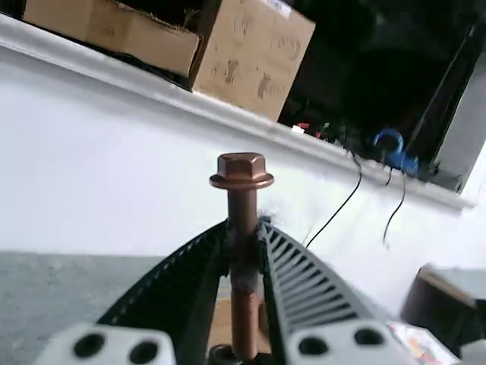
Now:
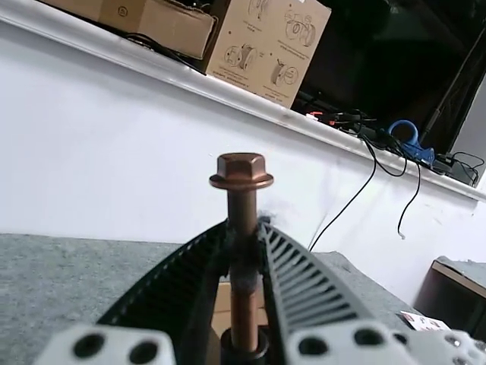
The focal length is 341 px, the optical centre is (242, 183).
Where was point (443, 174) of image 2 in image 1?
[427, 182]
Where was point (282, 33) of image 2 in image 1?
[267, 47]
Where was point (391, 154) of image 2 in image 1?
[376, 164]
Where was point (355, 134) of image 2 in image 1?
[341, 145]
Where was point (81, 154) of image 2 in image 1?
[68, 170]
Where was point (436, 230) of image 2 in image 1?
[421, 237]
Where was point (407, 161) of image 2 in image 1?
[392, 171]
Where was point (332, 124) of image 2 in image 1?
[318, 135]
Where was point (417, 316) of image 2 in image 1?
[402, 325]
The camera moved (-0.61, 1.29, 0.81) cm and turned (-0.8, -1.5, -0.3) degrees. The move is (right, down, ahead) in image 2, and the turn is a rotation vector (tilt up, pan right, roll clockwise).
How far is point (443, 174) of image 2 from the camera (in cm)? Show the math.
Match in image 1: (427, 182)
Lens distortion: small
Corrected for the turn = (427, 182) rotated by (0.8, 1.5, 0.3) degrees = (439, 178)
Parallax in x = 439 - 443 = -4 px, too small to triangulate
Depth ≈ 90.4 cm
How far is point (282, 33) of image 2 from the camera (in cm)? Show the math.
Match in image 1: (267, 47)
Lens distortion: small
Corrected for the turn = (267, 47) rotated by (0.8, 1.5, 0.3) degrees = (277, 41)
Parallax in y = 41 - 33 = 8 px, too small to triangulate
Depth ≈ 57.8 cm
